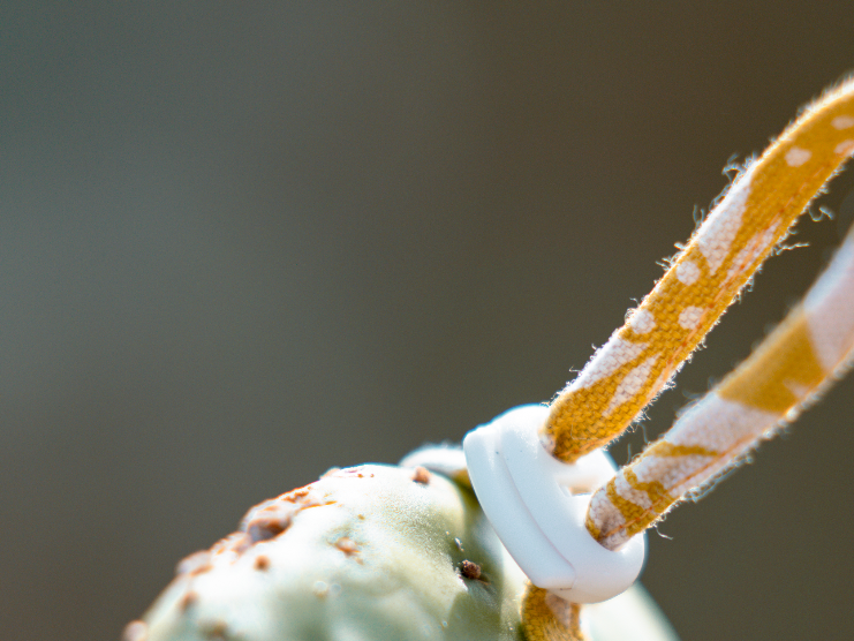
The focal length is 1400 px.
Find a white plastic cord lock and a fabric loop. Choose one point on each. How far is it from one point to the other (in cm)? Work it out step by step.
White plastic cord lock: pixel (548, 507), depth: about 7.9 cm
Fabric loop: pixel (726, 276), depth: about 7.7 cm
Difference across the image: about 1.6 cm
Depth difference = 7.9 - 7.7 = 0.2 cm
Straight-line distance = sqrt(difference across the image^2 + depth difference^2) = sqrt(1.6^2 + 0.2^2) = 1.6 cm
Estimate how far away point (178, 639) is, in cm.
6.5
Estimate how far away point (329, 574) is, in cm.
7.1
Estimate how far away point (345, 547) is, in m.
0.07
